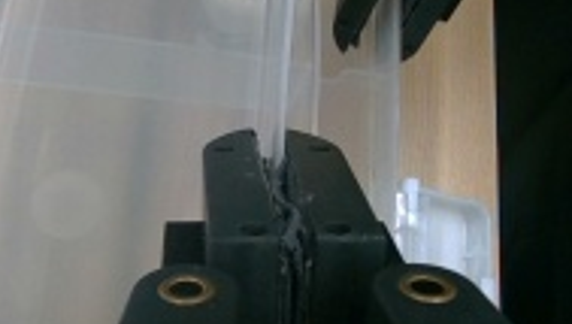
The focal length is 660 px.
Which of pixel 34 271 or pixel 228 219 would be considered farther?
pixel 34 271

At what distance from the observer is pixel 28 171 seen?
0.708 feet

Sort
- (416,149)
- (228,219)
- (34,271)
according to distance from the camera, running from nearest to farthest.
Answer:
(228,219)
(34,271)
(416,149)

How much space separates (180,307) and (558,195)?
12.05 inches

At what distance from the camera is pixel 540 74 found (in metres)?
0.388

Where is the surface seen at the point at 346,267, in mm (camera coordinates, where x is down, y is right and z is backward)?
(13, 7, -83)

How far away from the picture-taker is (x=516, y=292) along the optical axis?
13.31 inches

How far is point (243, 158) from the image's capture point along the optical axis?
0.108m

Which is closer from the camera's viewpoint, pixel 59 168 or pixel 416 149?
pixel 59 168

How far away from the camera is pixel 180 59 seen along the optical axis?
232 millimetres

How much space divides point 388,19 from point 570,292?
18.2 centimetres

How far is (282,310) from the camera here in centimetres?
8.7

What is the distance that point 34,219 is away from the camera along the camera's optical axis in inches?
8.36

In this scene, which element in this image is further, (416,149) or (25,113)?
(416,149)

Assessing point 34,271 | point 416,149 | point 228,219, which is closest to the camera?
point 228,219

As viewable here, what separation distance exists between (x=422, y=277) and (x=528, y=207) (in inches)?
11.47

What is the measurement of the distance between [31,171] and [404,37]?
129 millimetres

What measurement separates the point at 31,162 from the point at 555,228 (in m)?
0.250

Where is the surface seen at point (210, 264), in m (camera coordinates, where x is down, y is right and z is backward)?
(0.013, -0.010, -0.084)

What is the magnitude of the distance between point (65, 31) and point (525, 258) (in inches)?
9.68

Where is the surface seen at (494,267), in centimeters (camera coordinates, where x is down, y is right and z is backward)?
(3.6, 6.9, -22.5)

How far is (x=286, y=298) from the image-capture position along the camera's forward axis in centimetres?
8.7

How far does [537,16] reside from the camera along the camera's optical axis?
0.412 m
